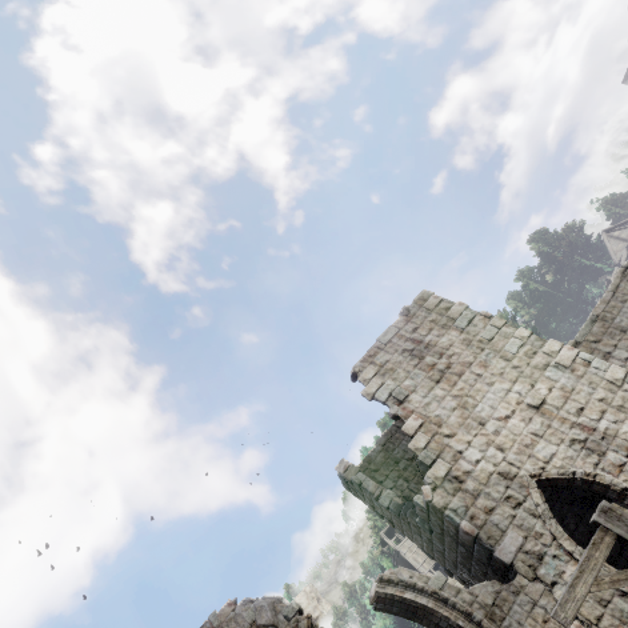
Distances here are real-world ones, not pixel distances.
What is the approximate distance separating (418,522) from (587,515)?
21.0 feet

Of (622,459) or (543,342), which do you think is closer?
(622,459)

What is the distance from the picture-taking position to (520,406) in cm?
1140

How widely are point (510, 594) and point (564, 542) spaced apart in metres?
1.63

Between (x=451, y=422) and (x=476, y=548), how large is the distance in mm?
3055

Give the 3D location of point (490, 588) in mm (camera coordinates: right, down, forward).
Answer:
(3764, 5885, 8996)

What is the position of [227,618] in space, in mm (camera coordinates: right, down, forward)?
(-2005, 7084, 9627)

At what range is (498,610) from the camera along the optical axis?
8644 mm

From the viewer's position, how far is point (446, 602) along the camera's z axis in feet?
28.8

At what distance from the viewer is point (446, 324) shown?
543 inches

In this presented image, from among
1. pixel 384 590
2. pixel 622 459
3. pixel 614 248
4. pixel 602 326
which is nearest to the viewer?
pixel 384 590

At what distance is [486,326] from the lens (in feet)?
43.9

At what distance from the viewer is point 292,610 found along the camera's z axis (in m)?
9.42

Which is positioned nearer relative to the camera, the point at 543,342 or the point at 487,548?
the point at 487,548

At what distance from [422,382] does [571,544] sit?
16.8ft

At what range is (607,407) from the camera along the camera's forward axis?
35.6ft

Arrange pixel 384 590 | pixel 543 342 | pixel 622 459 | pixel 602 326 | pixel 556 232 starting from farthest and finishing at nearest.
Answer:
pixel 556 232, pixel 602 326, pixel 543 342, pixel 622 459, pixel 384 590

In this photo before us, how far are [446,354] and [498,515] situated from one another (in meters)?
4.73

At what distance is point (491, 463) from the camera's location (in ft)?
34.7

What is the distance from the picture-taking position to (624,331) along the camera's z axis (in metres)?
13.4

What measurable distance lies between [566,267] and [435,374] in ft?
195

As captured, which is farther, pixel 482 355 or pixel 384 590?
pixel 482 355

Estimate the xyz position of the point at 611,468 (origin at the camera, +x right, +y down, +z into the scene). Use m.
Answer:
(6.87, 3.60, 9.89)
